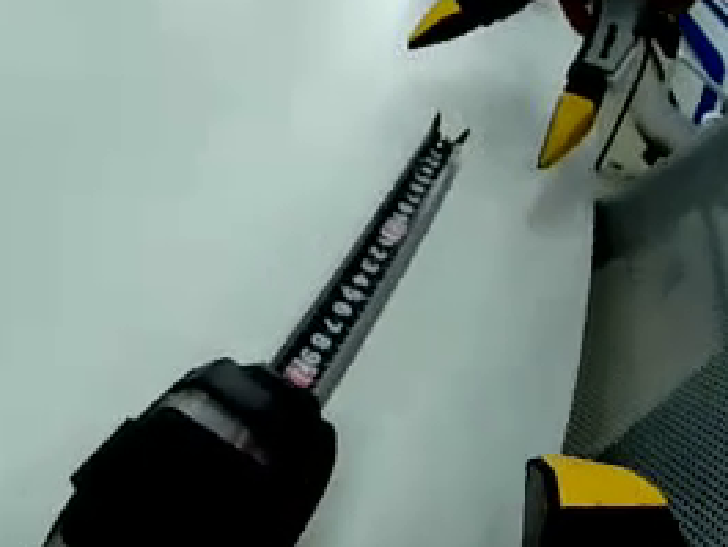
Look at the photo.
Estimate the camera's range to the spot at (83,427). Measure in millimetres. 184 millimetres
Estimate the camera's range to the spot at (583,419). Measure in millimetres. 309 millimetres
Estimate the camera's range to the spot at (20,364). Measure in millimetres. 187 millimetres
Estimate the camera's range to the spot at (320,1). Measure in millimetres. 491 millimetres
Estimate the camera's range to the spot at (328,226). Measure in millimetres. 298 millimetres
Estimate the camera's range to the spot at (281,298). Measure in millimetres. 258 millimetres
